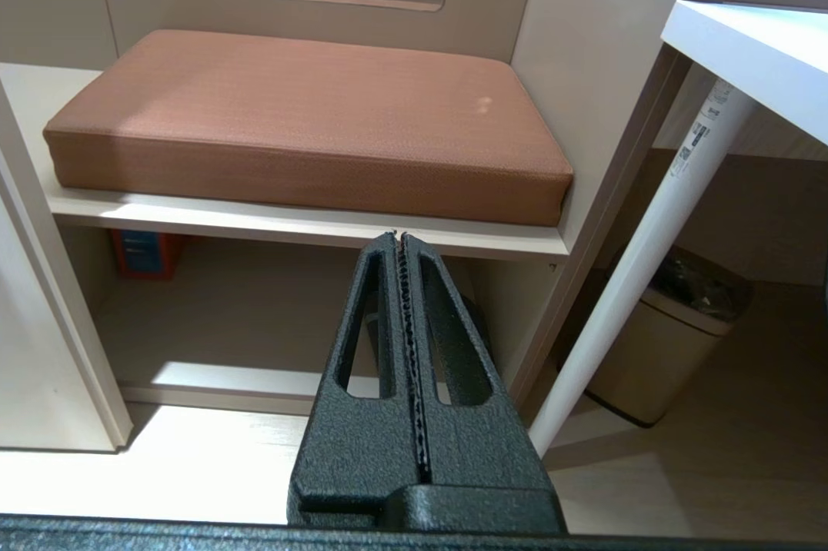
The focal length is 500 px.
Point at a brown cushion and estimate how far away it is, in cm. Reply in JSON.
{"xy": [259, 119], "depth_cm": 67.3}
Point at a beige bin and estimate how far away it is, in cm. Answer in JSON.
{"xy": [670, 336], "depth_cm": 82.3}
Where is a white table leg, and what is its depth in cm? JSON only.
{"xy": [728, 106], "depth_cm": 43.8}
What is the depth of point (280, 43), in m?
0.912
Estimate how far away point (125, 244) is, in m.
0.998
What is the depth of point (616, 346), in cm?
90.4
